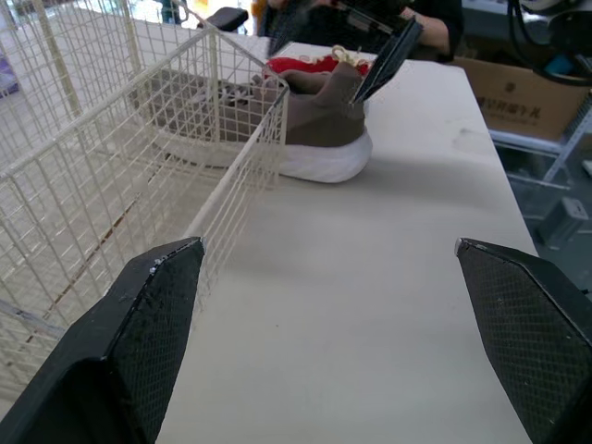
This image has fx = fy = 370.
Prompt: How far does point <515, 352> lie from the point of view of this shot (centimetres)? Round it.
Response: about 7 centimeters

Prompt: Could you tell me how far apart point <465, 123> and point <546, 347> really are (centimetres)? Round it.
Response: about 53 centimeters

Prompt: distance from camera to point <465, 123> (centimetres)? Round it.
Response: about 53 centimeters

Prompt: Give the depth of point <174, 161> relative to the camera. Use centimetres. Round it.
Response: about 38 centimeters

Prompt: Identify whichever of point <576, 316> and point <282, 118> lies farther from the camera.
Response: point <282, 118>

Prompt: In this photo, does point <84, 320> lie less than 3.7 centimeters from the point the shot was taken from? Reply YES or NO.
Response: NO

